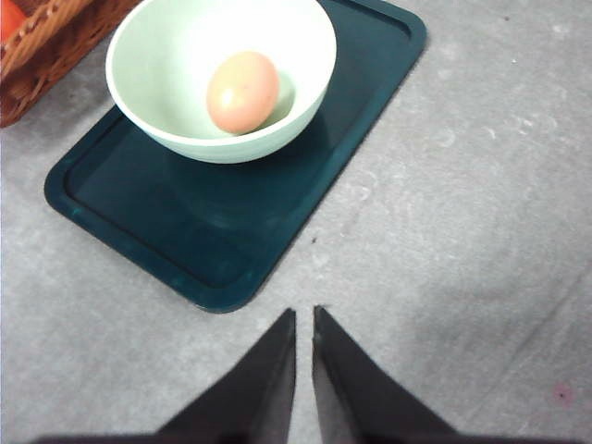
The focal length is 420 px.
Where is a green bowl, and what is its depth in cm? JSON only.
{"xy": [167, 48], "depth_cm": 28.3}
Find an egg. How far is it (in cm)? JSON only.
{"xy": [243, 87], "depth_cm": 25.4}
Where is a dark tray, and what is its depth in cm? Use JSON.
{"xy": [208, 227], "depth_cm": 26.5}
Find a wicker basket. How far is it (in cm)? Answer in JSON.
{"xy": [25, 74], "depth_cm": 27.6}
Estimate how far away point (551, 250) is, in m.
0.255
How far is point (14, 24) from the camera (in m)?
0.273
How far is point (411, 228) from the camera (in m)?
0.264
